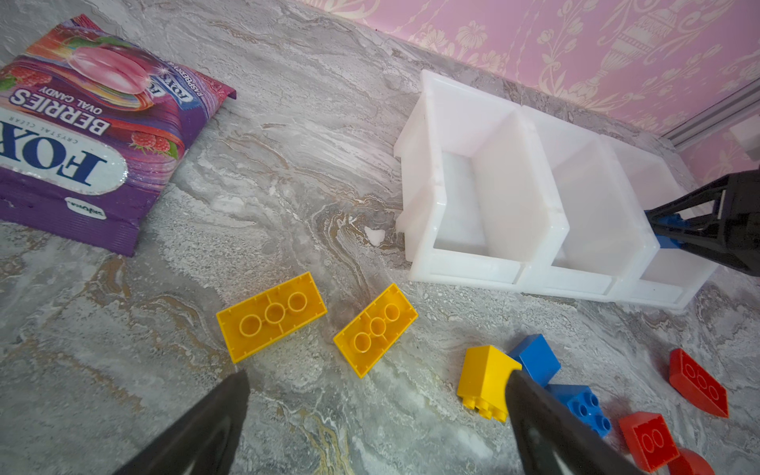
To centre the blue brick at (531, 353) by extending the frame, which side should I extend, left or right? right
When pixel columns are numbered from the left, which object has the smaller column index, the yellow lego at (275, 312) or the blue brick at (531, 353)? the yellow lego
With only leftward moves allowed in the camera's view, which of the yellow lego at (275, 312) or the yellow brick at (489, 367) should be moved to close the gap between them? the yellow brick
